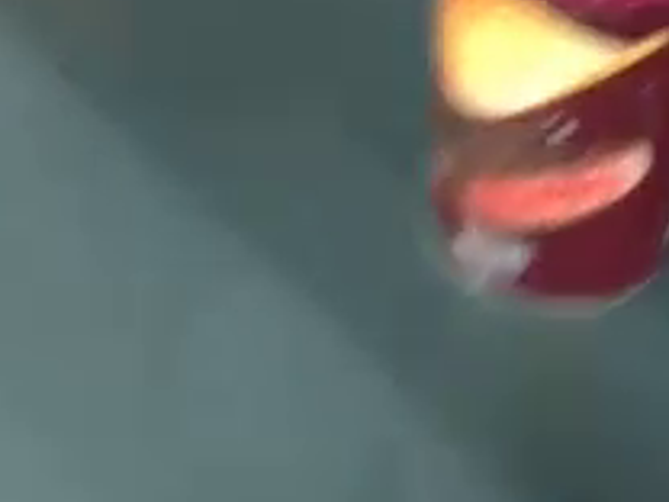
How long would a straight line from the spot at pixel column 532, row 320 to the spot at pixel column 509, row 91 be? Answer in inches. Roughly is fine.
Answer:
3 in.
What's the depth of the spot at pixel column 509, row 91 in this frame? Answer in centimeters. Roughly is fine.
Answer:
22 cm.
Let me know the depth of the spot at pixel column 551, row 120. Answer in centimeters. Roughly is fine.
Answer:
22 cm.
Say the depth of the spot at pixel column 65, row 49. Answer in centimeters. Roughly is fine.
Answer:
34 cm.
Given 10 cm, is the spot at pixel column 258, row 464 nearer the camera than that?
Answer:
No.
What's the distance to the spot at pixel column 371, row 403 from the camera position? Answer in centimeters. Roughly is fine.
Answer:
27 cm.
